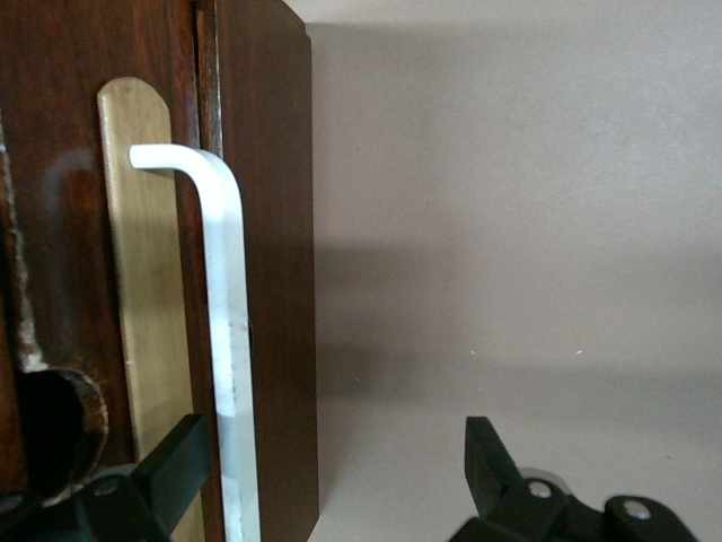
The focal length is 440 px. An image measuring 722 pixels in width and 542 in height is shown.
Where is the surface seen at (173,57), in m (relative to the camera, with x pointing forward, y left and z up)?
(0.156, 0.069, 0.079)

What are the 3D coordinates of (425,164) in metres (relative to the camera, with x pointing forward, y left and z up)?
(0.266, -0.037, 0.068)

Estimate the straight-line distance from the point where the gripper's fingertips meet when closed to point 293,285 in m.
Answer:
0.12

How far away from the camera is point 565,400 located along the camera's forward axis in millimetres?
266

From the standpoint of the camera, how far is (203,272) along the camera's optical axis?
0.17m

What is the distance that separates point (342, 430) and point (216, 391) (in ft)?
0.62

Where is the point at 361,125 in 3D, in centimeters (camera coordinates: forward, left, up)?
(27.3, 0.2, 9.4)

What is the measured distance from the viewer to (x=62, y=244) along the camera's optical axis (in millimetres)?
117

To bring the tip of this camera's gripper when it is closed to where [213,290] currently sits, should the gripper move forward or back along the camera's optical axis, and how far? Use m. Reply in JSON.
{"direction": "back", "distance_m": 0.029}

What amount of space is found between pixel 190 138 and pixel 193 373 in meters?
0.09

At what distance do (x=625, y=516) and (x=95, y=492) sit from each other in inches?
4.74

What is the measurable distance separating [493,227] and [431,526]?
211 mm

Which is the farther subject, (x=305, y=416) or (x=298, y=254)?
(x=305, y=416)

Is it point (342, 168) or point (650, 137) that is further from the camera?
point (342, 168)

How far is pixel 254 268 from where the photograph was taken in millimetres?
209

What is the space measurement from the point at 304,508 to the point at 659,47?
1.120 feet

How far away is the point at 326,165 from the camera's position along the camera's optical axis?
28.3 centimetres

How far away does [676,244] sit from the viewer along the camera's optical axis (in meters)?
0.24

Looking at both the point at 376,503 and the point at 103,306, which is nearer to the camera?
the point at 103,306

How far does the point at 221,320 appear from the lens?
5.35 inches

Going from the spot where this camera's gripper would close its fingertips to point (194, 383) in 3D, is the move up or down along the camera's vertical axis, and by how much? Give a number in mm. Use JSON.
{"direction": "up", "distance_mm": 20}

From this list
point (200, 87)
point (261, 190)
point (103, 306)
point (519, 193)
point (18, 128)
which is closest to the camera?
point (18, 128)

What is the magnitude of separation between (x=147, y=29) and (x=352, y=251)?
17.1 cm

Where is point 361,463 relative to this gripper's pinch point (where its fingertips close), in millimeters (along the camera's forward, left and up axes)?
(147, -8, -72)

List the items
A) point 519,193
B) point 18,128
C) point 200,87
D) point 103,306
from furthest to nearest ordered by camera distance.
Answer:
point 519,193, point 200,87, point 103,306, point 18,128

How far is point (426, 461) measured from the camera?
0.975ft

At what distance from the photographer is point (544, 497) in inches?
3.97
